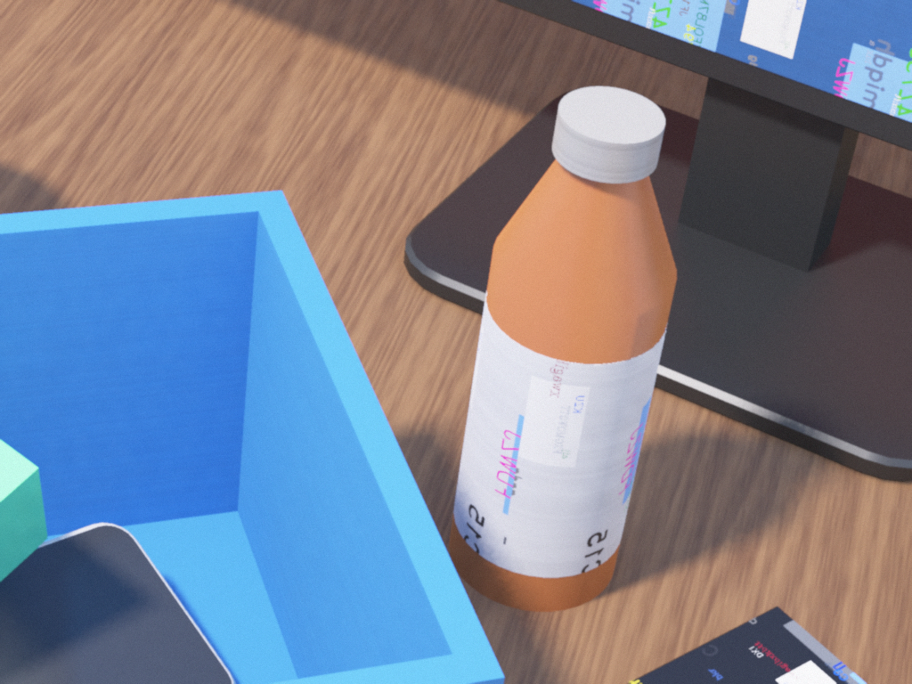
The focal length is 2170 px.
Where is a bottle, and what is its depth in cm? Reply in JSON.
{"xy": [566, 362], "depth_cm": 62.3}
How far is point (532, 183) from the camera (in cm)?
86.1
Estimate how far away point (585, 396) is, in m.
0.631
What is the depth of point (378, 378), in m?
0.768
